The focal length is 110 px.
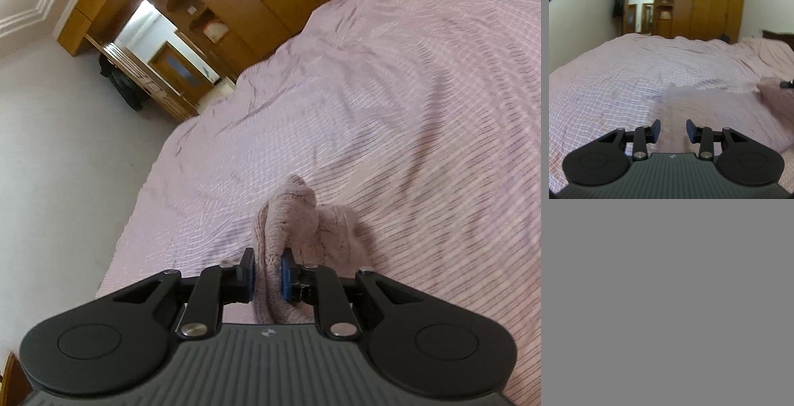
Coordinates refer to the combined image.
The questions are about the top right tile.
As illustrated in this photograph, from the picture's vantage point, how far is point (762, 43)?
90.7 centimetres

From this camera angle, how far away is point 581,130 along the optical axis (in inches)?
6.36

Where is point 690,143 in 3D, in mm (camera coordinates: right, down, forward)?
(29, 78, 181)

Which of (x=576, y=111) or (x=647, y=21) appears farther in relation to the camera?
(x=647, y=21)

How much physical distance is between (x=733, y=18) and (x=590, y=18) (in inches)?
125.46

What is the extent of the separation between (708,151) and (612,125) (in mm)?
185

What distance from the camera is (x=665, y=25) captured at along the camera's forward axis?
229.8 cm

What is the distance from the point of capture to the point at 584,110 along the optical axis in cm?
20.2

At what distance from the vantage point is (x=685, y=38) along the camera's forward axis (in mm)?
1154

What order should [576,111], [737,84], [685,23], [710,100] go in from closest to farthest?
[576,111] → [710,100] → [737,84] → [685,23]

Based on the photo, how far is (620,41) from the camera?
822mm

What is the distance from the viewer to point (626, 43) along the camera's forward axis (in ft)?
2.522

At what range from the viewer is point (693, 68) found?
451 millimetres

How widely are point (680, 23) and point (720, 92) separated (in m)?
2.494

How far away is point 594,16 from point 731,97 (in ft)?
8.432

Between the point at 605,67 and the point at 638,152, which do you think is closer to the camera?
the point at 638,152

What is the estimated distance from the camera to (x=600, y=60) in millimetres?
465

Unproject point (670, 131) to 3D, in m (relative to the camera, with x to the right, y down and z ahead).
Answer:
(-0.005, 0.061, 0.197)

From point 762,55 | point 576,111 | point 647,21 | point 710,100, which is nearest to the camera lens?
point 576,111

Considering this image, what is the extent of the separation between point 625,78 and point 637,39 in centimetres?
79.9

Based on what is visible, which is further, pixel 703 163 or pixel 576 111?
pixel 576 111

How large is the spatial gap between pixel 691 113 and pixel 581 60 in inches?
24.80

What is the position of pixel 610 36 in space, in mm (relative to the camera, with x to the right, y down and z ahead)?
(-1560, -1520, 2230)
